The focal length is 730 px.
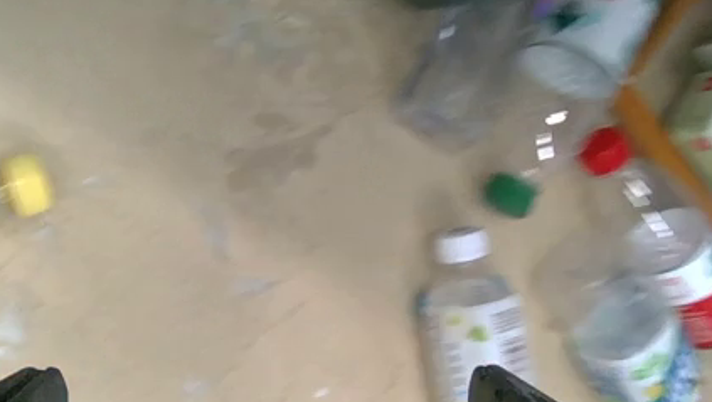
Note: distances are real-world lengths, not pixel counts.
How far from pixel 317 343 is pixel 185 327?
3.39 inches

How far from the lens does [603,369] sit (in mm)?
515

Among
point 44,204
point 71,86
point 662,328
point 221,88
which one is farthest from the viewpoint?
point 662,328

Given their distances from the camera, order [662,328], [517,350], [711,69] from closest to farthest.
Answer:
[517,350] → [662,328] → [711,69]

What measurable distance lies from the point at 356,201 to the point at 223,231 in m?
0.088

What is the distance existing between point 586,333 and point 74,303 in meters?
0.357

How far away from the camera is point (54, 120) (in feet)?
1.205

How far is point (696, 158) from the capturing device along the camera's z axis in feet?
1.796

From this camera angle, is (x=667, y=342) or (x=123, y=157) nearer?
(x=123, y=157)

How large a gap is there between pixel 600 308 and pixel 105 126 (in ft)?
1.184

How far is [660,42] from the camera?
0.526 meters

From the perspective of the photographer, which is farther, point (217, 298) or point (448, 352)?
point (448, 352)

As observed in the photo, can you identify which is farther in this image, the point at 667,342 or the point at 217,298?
the point at 667,342

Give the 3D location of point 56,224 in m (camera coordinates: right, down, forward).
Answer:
(-0.158, 0.012, 0.370)

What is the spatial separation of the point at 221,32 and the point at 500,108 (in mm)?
183

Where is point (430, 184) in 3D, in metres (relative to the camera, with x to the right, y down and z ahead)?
(0.047, -0.010, 0.480)

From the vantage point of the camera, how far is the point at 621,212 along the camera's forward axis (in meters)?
0.557

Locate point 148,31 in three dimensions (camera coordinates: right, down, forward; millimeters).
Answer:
(-111, -90, 388)

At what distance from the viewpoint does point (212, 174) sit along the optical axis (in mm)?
410

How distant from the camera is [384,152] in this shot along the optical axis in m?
0.461

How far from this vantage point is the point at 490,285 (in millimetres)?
449

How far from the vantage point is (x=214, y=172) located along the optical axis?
0.410m

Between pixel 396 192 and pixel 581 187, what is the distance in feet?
0.510
